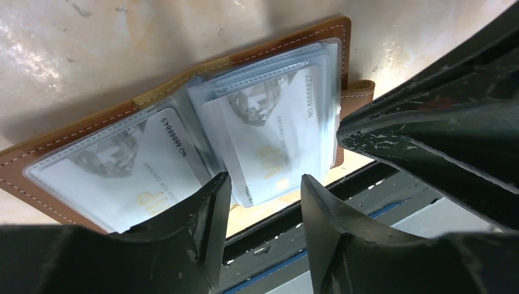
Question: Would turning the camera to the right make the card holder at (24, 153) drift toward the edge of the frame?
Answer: Yes.

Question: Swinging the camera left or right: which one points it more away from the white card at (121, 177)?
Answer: Right.

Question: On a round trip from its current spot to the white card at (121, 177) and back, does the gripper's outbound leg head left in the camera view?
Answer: Yes.

